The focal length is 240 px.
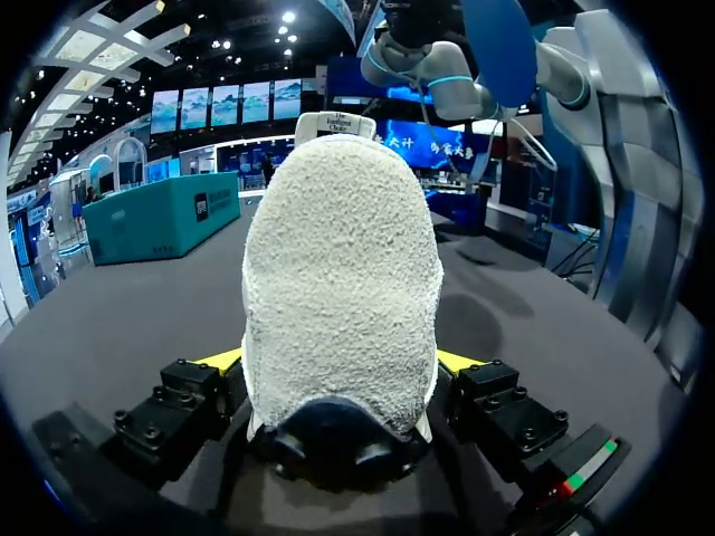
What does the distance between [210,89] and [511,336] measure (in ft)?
23.365

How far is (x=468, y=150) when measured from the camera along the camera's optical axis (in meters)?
2.206

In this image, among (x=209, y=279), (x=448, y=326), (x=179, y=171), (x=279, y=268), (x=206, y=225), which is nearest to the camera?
(x=279, y=268)

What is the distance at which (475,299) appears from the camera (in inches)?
8.80

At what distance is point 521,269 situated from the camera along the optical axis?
295mm

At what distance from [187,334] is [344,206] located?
191mm

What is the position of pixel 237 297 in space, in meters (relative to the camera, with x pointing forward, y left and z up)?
(0.228, 0.119, -0.032)

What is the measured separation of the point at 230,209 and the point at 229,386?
60.5 centimetres

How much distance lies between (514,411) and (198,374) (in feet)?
0.333

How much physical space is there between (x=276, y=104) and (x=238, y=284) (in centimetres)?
624.8

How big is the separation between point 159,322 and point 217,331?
0.252ft

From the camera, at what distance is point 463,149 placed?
2.203 meters

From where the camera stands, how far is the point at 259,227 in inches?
2.44

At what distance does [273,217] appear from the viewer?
0.061 meters

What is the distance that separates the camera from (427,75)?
1.039ft

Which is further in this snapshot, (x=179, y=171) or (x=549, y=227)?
(x=179, y=171)

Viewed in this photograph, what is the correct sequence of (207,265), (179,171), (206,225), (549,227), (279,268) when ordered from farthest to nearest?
(179,171)
(549,227)
(206,225)
(207,265)
(279,268)

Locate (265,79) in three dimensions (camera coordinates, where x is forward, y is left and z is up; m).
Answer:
(4.286, 2.146, 4.747)

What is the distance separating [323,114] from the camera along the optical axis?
0.169m

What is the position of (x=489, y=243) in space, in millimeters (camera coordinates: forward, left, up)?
(410, -277, 47)

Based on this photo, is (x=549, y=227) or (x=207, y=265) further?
(x=549, y=227)

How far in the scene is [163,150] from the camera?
4303 millimetres

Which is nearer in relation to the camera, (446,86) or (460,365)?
(460,365)
